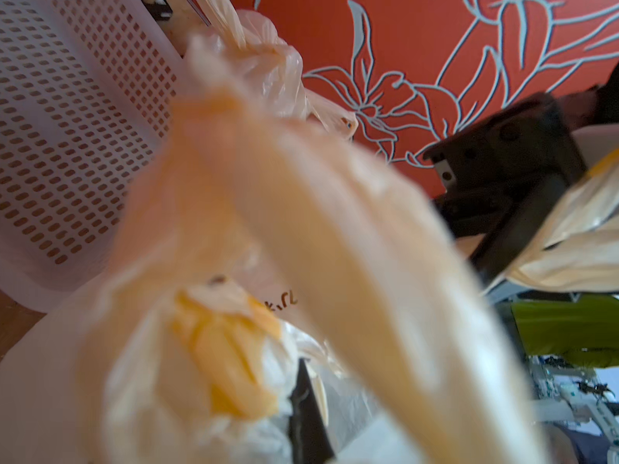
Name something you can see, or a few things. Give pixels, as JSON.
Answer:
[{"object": "peach", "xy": [228, 362]}]

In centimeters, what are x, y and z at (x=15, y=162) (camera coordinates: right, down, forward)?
(-29.9, -6.5, 23.9)

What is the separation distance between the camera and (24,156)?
245 mm

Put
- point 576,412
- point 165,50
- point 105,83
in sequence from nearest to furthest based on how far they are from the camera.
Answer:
point 165,50
point 105,83
point 576,412

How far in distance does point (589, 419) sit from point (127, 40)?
1.357 m

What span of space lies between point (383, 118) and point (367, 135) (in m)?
0.056

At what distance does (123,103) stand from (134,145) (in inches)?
2.24

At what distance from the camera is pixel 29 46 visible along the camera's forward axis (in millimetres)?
269

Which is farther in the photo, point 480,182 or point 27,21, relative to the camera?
point 27,21

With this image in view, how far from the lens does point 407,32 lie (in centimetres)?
52.5

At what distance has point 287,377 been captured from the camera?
0.083m

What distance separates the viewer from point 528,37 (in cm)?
49.0

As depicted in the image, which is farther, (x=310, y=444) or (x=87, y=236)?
(x=87, y=236)

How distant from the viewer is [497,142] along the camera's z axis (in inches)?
6.45

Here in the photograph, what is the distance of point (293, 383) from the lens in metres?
0.080

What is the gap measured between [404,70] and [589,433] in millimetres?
1030

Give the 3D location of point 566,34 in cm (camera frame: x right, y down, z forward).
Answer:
(44.2, -32.0, 47.6)

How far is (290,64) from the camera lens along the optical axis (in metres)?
0.315
